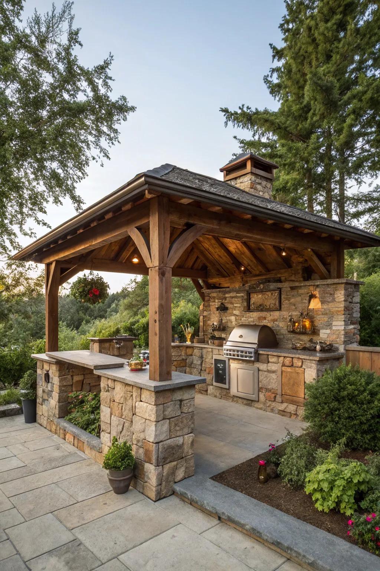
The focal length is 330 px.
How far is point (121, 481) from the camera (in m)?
3.096
